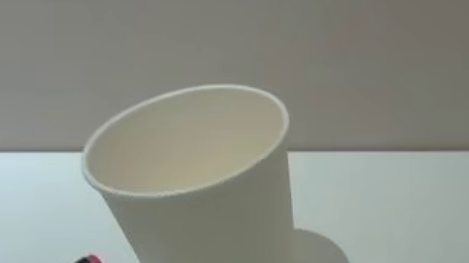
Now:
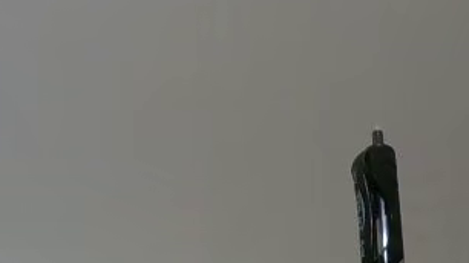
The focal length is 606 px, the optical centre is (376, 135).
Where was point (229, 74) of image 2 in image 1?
out of view
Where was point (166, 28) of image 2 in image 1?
out of view
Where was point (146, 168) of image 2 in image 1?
out of view
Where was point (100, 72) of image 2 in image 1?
out of view
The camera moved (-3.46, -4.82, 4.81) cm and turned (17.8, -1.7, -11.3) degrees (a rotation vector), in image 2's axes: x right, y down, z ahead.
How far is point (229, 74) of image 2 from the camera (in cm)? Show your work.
In image 1: out of view, so can't triangulate
Depth ≈ 33.9 cm
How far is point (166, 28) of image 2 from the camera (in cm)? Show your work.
In image 1: out of view, so can't triangulate
Depth ≈ 33.9 cm
